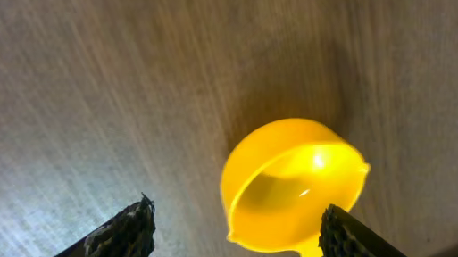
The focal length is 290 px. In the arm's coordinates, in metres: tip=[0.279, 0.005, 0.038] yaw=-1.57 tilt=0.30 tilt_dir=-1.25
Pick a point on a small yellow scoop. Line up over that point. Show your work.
Small yellow scoop: pixel (296, 170)
Going straight down, the gripper lands at: (211, 150)
Offset right in the picture ≈ 0.045 m
Offset up in the picture ≈ -0.017 m
Picture right, in the arm's axes = (cos(yaw), sin(yaw)) = (cos(-1.57), sin(-1.57)) = (0.001, -1.000)
Picture up, in the arm's axes = (-sin(yaw), cos(yaw)) = (1.000, 0.001)
Move = offset right × picture right + offset up × picture up = 0.045 × (0.001, -1.000) + (-0.017) × (1.000, 0.001) = (-0.017, -0.045) m
Target = tip + move = (0.279, 0.005) + (-0.017, -0.045) = (0.262, -0.040) m
Length of the move = √((-0.017)² + (-0.045)²) = 0.048 m
Lined up before moving (within 0.02 m)? 0.048 ≥ 0.02, so no
